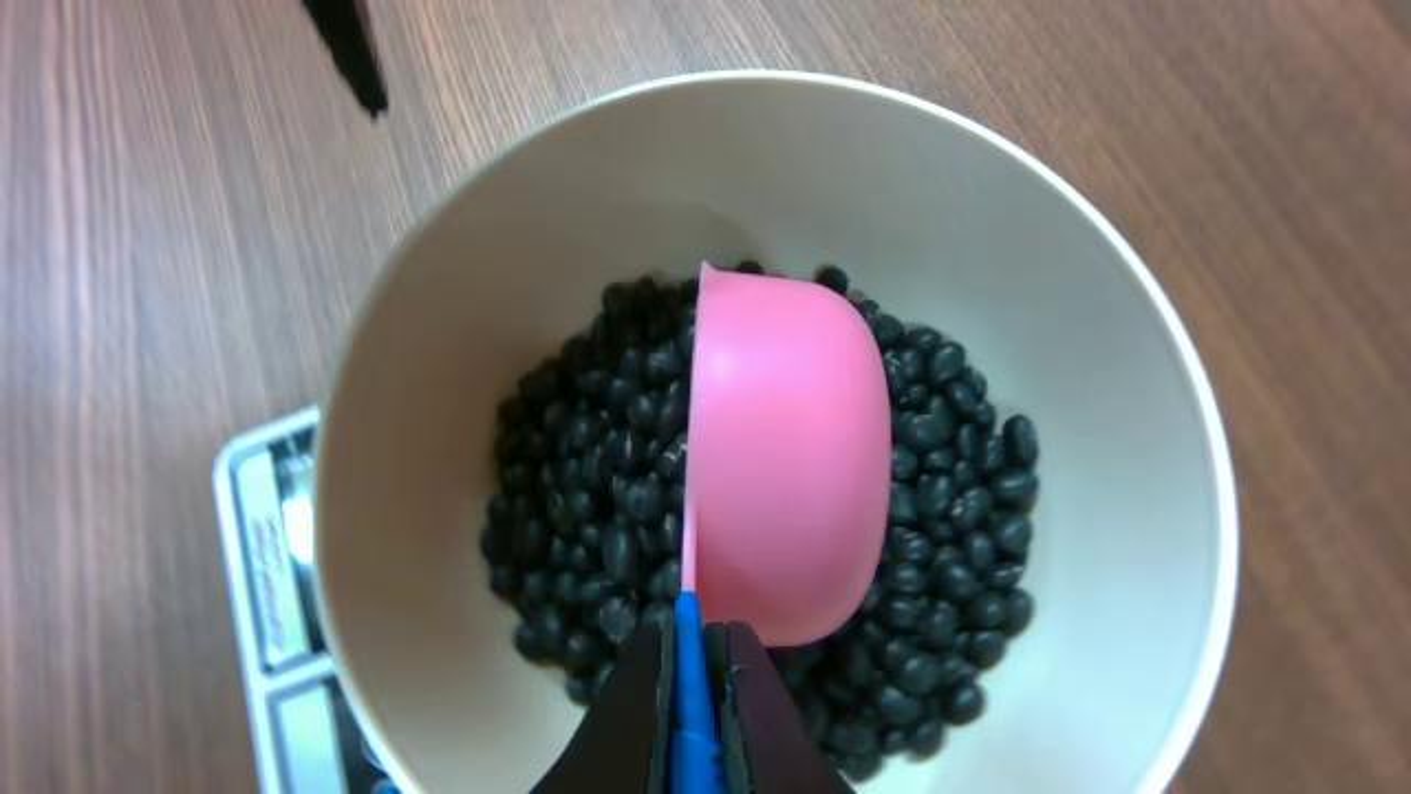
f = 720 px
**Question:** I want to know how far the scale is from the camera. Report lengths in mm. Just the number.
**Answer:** 191

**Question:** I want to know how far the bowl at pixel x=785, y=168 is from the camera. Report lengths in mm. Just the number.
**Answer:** 174

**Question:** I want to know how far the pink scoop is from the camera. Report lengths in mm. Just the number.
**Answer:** 123

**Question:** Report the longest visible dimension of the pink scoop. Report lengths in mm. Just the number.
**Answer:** 69

